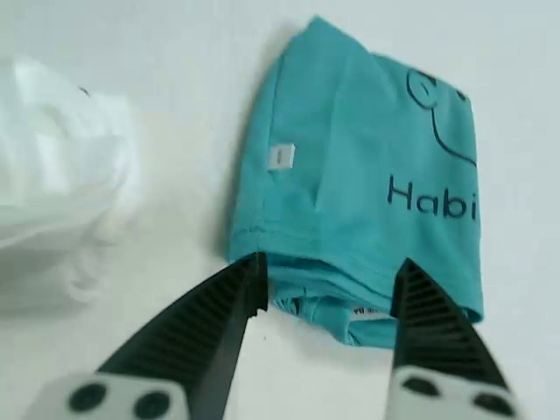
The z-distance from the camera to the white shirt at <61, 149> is 202 millimeters.
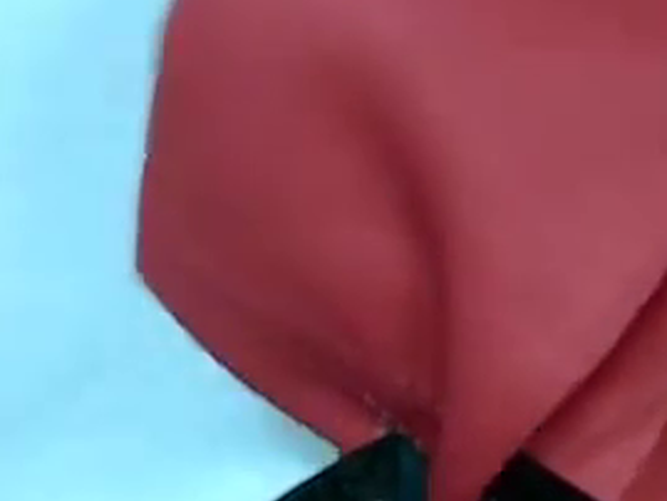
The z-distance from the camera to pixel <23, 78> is 227 millimeters.
